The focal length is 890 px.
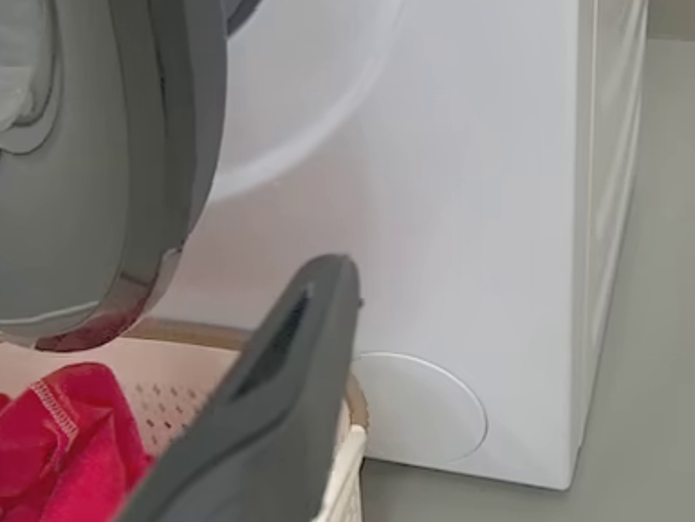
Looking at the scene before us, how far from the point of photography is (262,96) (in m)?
0.471

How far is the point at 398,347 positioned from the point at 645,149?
457 millimetres

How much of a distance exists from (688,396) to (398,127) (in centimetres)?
33.7

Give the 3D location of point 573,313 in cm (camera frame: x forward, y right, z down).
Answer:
(46.6, 11.9, 2.8)

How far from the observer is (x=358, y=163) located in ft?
1.485

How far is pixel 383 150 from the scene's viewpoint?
44.1cm

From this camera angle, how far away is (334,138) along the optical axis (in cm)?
44.8

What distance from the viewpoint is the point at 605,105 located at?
18.69 inches

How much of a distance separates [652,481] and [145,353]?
0.331 meters

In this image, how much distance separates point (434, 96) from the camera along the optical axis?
0.410 metres

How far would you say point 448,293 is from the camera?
485mm

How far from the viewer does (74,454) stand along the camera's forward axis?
49.9 centimetres

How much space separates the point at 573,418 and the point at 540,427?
0.020 metres

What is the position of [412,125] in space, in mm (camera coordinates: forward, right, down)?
(426, 31, -65)

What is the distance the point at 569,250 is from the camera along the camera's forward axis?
0.439 meters

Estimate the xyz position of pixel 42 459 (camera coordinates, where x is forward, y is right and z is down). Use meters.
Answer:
(0.488, -0.148, 0.096)
